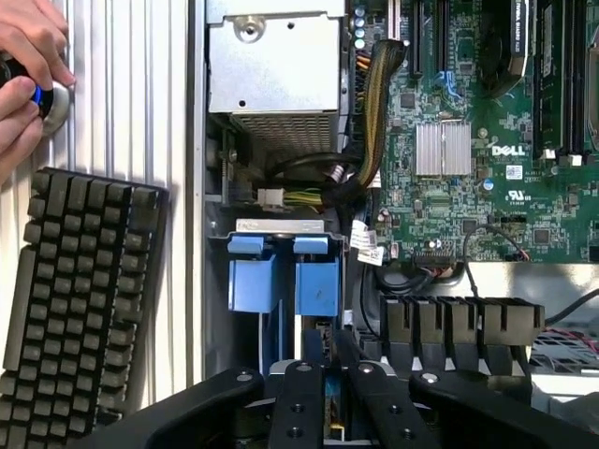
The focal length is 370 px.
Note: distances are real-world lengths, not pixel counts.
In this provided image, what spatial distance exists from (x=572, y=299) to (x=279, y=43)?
12.57 inches

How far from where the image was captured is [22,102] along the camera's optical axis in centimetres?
31.0

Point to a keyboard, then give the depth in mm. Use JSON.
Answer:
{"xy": [80, 310], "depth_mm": 330}

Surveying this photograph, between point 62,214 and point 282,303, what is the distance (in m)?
0.24

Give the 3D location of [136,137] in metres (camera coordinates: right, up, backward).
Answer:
(-0.161, 0.090, -0.363)

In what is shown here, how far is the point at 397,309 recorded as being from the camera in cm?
24.4

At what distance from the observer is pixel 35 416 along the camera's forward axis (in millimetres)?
340

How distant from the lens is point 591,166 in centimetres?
30.0

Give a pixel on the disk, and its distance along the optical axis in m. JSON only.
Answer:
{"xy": [318, 288], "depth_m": 0.185}

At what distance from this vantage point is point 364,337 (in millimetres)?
265

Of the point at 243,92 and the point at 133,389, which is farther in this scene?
the point at 133,389

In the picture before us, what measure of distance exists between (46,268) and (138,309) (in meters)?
0.09

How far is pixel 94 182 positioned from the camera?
32.9cm

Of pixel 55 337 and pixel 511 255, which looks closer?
pixel 511 255

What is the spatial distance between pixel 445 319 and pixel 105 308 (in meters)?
0.29

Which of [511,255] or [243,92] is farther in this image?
[511,255]

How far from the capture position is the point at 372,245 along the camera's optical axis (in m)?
0.25

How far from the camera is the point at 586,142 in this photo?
29.8cm

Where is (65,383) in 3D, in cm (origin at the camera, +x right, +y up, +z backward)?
(-21.4, -14.2, -33.4)
